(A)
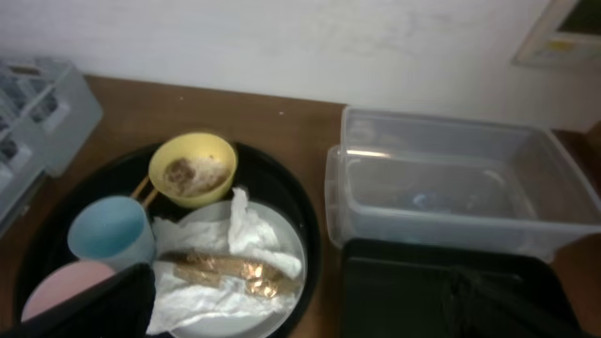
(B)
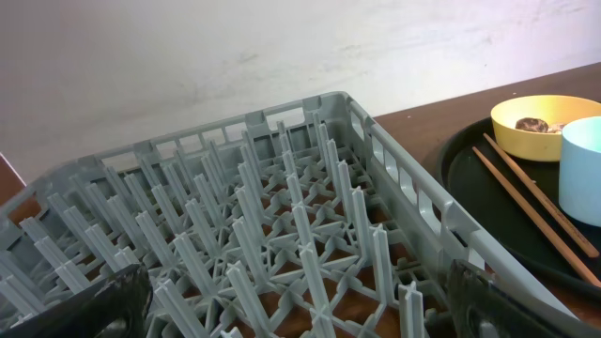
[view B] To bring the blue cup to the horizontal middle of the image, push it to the left.
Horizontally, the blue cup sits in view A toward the left.
